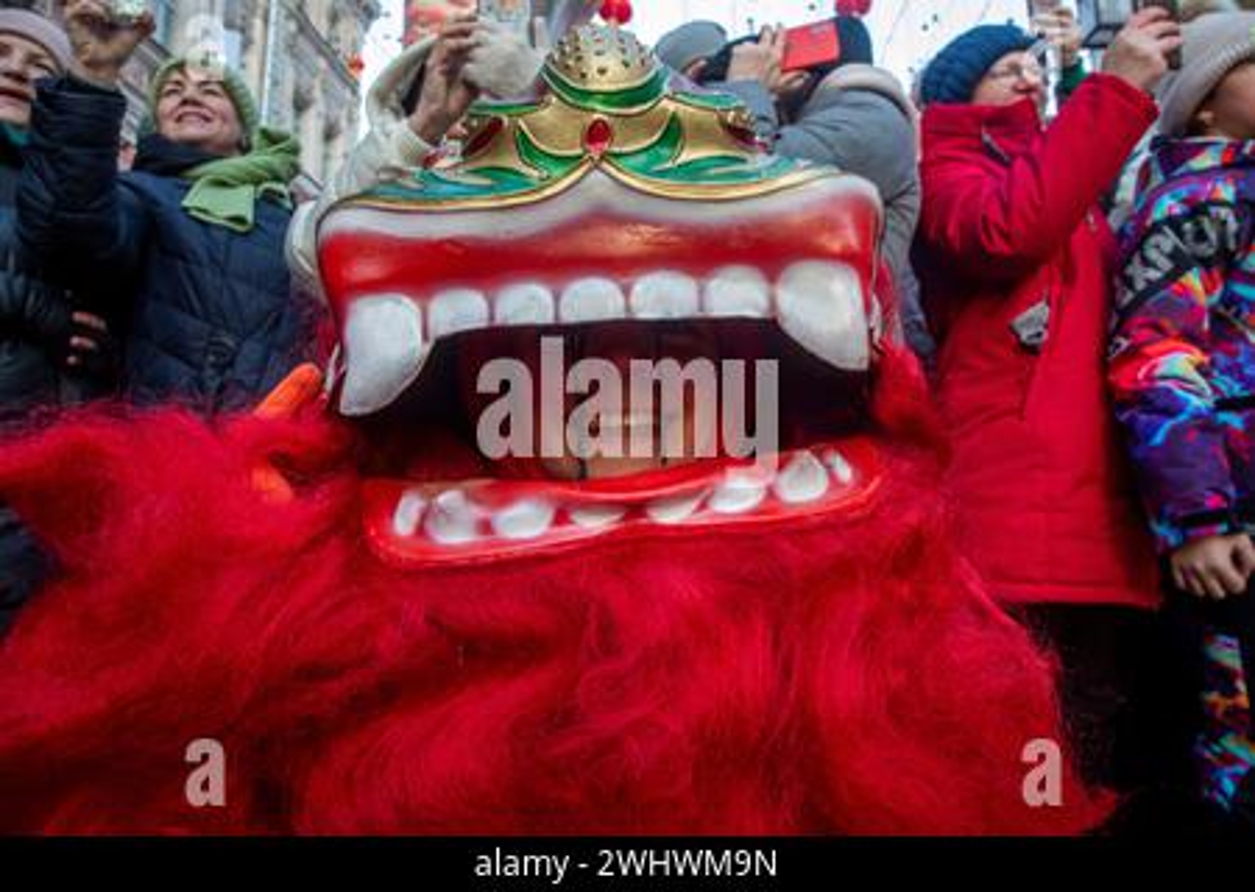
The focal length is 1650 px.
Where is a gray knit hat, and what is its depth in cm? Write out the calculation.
Location: (690, 43)
Opposite edges: (659, 57), (726, 32)
Size in pixels = sqrt((726 - 659)^2 + (57 - 32)^2) = 72 px
Real size: about 15.0 cm
Distance from the camera = focal length * real size / size in pixels = 1650 * 15.0 / 72 = 343.8 cm
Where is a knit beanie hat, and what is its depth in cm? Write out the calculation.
Location: (969, 62)
Opposite edges: (921, 98), (1019, 29)
Size in pixels = sqrt((1019 - 921)^2 + (98 - 29)^2) = 120 px
Real size: about 22.0 cm
Distance from the camera = focal length * real size / size in pixels = 1650 * 22.0 / 120 = 302.5 cm
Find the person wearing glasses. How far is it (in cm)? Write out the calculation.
Location: (1044, 366)
Opposite edges: (1005, 26), (1094, 779)
Size in pixels = sqrt((1094 - 1005)^2 + (779 - 26)^2) = 758 px
Real size: about 125.2 cm
Distance from the camera = focal length * real size / size in pixels = 1650 * 125.2 / 758 = 272.5 cm
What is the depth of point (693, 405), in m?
2.273
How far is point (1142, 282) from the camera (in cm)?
272.0
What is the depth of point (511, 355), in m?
2.306
